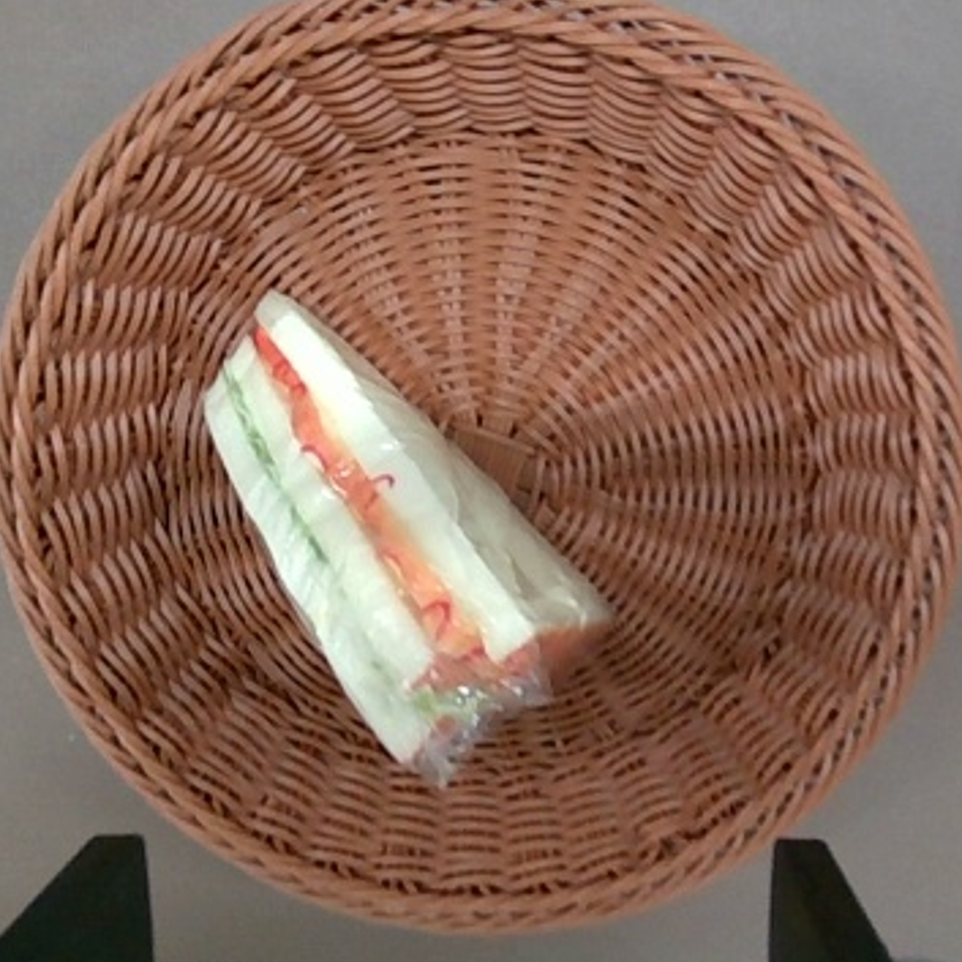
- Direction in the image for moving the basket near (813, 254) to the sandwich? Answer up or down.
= down
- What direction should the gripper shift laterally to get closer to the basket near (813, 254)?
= right
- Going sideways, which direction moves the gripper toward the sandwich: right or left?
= left
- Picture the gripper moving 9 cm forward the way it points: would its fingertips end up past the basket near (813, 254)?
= no
